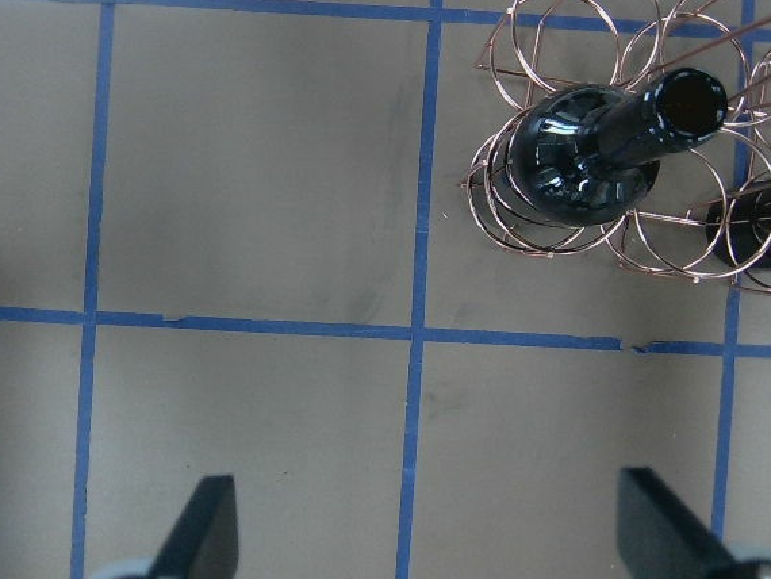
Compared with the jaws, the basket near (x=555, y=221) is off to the right.
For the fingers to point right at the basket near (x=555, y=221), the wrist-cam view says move up.
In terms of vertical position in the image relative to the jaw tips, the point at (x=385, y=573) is further down.
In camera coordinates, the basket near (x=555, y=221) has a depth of 32 centimetres.
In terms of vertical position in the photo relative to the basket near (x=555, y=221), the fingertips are further down.
